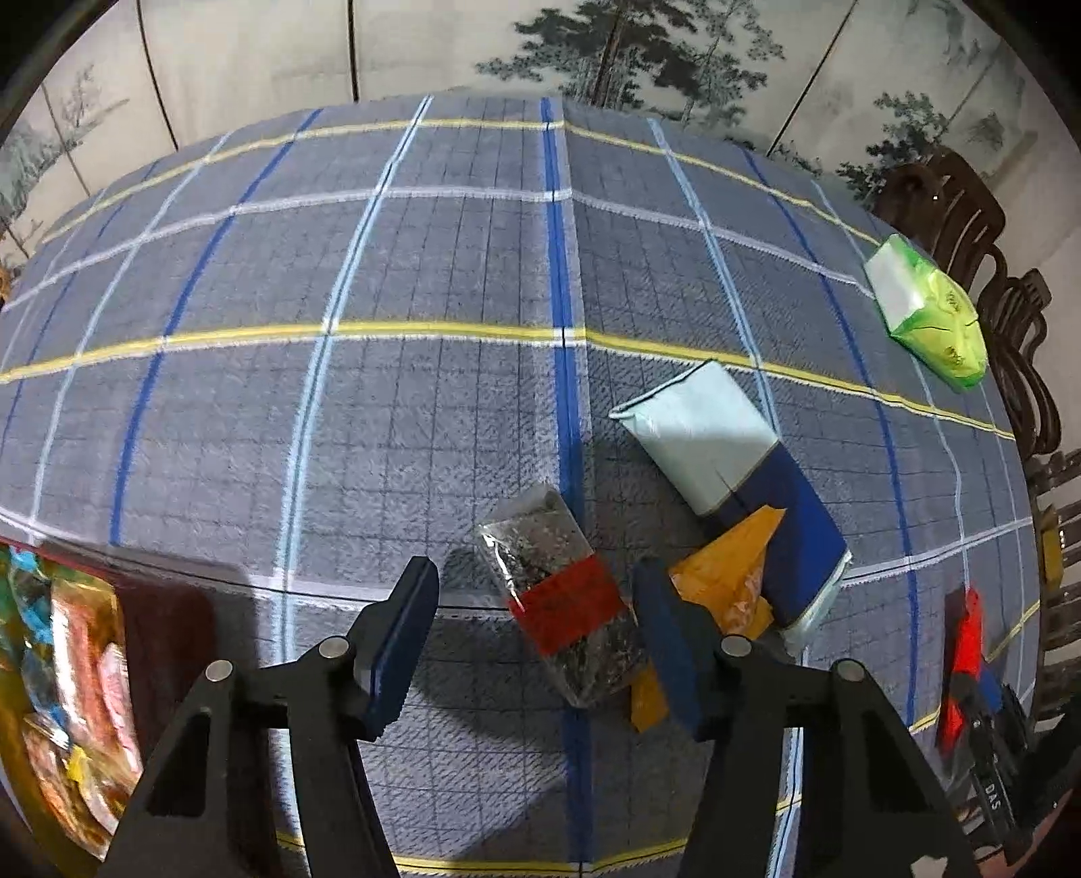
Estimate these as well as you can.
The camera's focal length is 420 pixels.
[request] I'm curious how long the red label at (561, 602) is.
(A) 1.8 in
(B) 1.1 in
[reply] B
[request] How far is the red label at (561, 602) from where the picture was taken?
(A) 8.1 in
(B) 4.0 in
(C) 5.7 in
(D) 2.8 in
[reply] B
